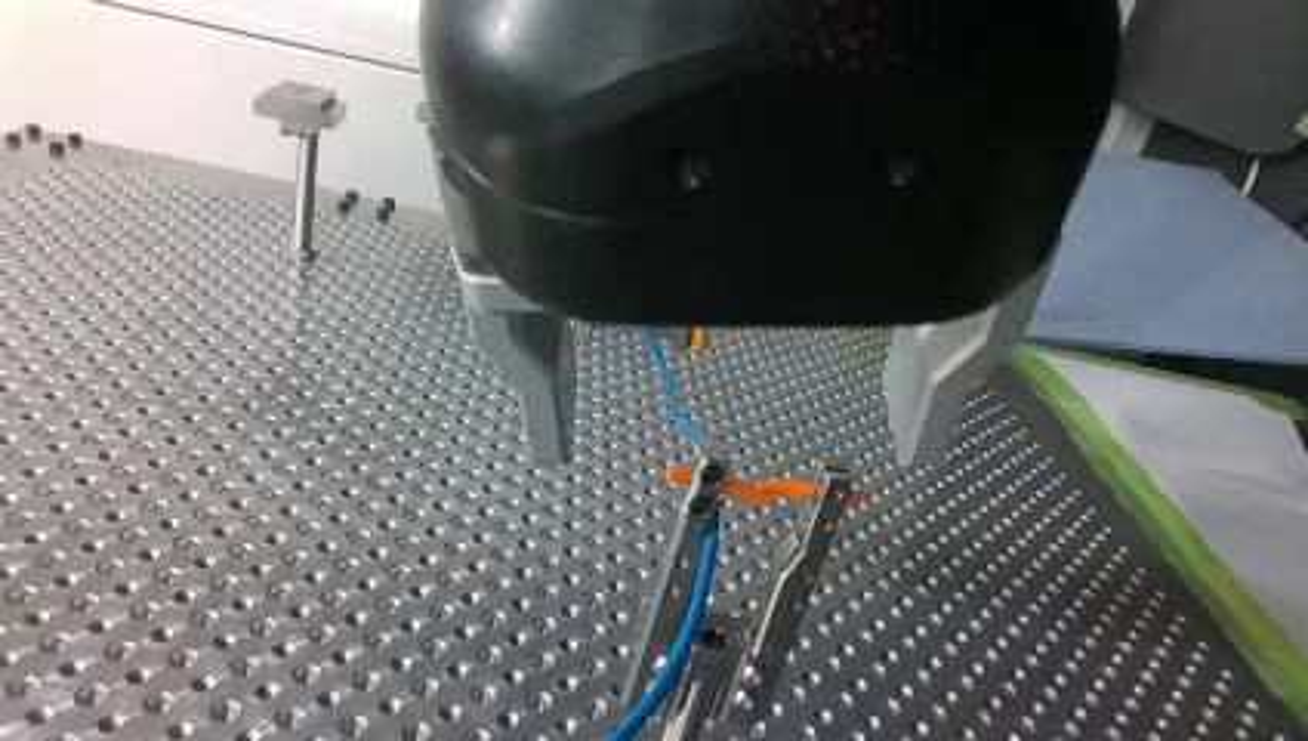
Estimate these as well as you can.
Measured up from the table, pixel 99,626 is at 0.0 in.
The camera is 9.8 in above the table.
